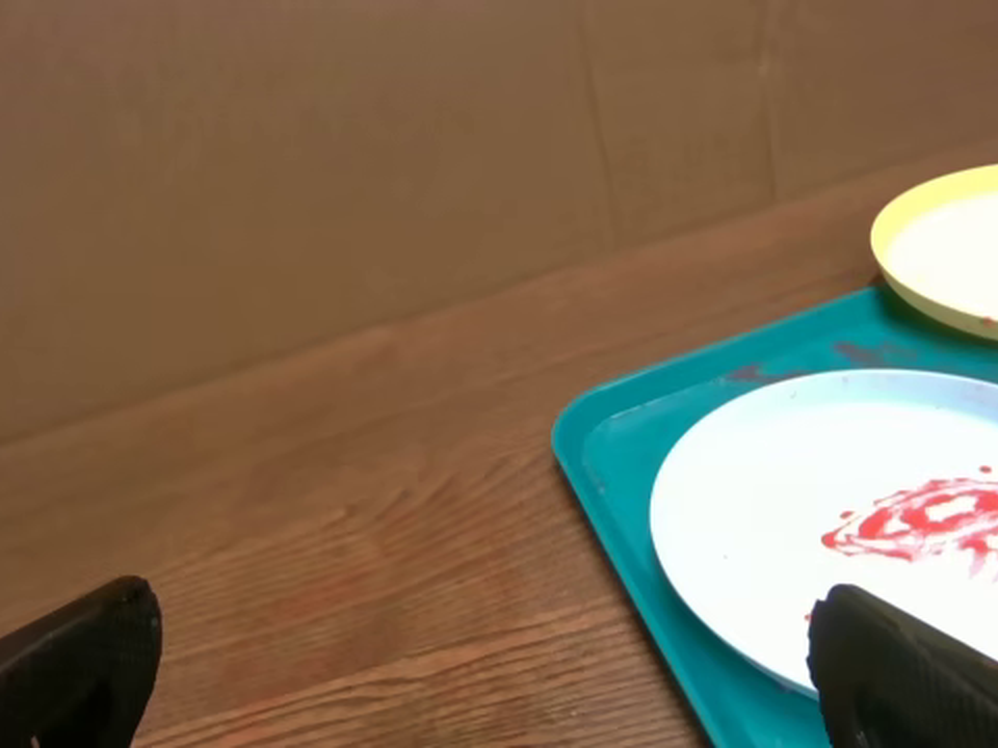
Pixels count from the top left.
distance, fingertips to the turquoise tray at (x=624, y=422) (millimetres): 311
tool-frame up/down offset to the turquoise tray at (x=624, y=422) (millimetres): 126 down
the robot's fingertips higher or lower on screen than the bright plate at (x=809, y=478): lower
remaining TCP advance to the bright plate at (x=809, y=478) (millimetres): 192
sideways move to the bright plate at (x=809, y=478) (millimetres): 151 right
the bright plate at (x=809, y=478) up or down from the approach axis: down
